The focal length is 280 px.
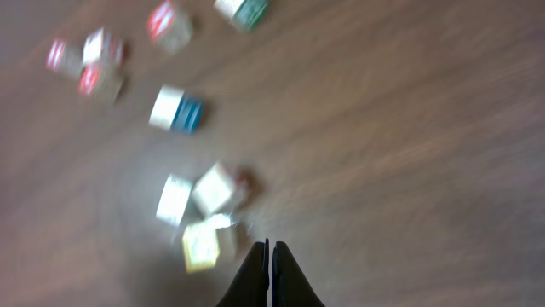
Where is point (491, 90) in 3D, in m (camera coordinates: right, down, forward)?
(0.149, -0.042, 0.183)

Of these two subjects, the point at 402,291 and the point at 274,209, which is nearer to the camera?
the point at 402,291

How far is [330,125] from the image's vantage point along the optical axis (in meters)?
0.223

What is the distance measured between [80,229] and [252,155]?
238 mm

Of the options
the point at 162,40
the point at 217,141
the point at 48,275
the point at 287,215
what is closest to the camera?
the point at 287,215

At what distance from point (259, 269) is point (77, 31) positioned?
476mm

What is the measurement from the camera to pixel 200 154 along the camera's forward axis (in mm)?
270

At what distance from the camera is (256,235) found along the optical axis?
23.3cm

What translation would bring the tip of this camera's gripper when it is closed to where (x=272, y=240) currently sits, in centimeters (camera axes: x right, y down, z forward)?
(0.3, 3.7, 13.1)

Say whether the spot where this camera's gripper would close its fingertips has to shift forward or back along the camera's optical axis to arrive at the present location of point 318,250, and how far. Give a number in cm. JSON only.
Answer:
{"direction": "forward", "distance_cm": 11.6}

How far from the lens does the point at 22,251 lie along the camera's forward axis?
360mm

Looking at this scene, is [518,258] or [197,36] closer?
[518,258]

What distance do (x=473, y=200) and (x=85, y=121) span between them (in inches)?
16.40

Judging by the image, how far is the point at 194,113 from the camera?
269 mm

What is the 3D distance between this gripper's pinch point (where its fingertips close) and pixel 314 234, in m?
0.127

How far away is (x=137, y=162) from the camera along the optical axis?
30.3cm

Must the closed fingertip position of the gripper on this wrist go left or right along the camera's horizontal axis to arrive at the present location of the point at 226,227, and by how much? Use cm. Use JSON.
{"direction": "left", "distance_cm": 3.7}

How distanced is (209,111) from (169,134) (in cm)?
5.2

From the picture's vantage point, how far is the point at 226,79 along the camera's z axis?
273 mm

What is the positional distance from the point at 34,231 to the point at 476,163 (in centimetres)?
48.7

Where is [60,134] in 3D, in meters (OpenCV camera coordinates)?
(-0.285, -0.025, 0.372)

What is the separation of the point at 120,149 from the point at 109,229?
0.090m

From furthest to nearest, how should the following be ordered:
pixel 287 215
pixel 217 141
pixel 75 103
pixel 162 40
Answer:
pixel 75 103 → pixel 162 40 → pixel 217 141 → pixel 287 215

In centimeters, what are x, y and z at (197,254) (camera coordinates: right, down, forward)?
(-5.7, 8.0, 21.8)

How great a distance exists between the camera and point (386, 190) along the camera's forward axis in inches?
7.81

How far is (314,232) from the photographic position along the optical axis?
0.701 ft
